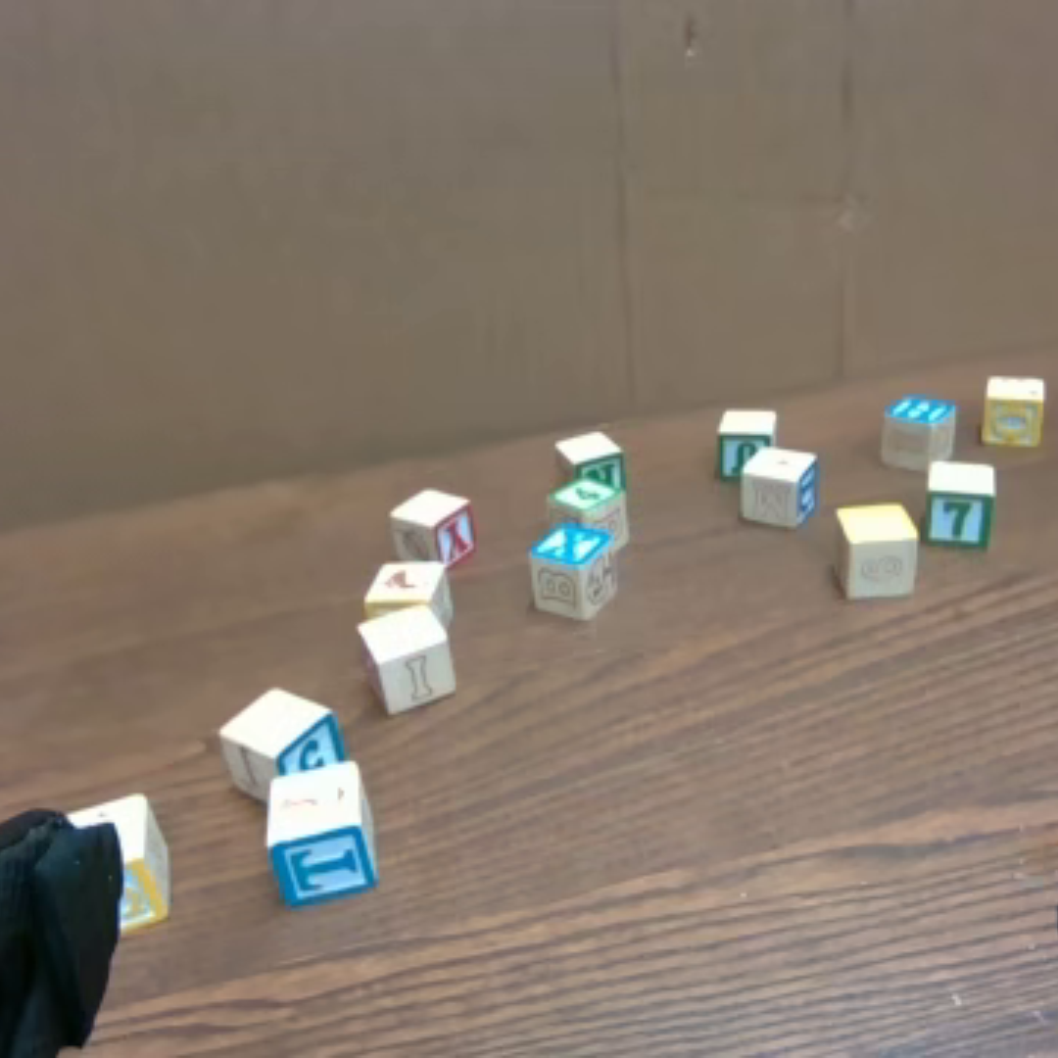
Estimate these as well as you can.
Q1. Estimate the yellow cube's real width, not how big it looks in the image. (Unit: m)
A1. 0.04 meters.

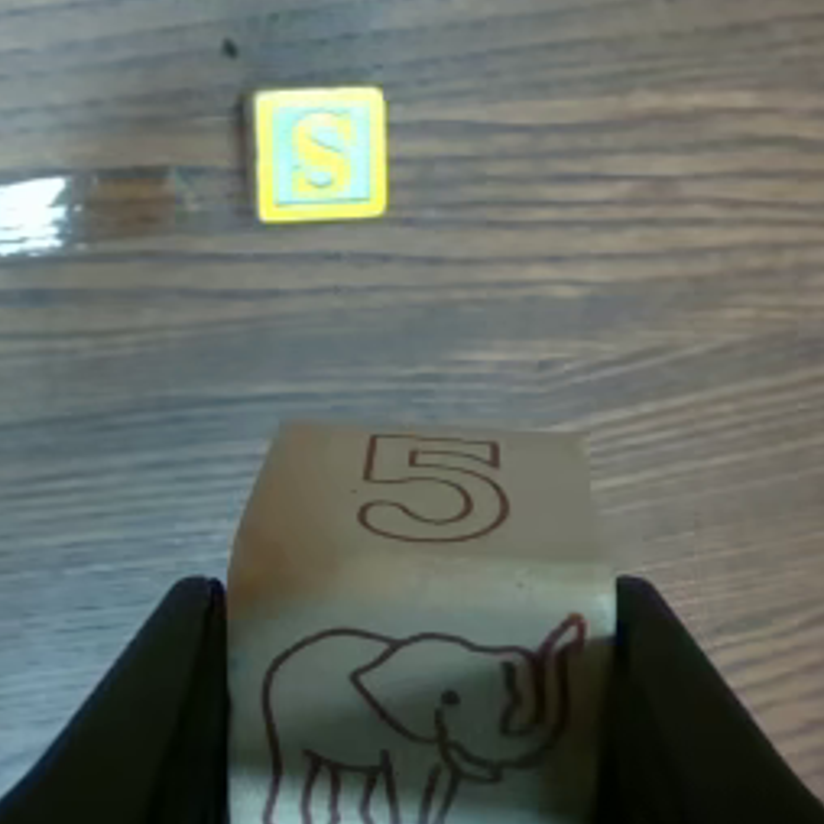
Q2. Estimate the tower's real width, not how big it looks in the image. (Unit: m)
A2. 0.03 meters.

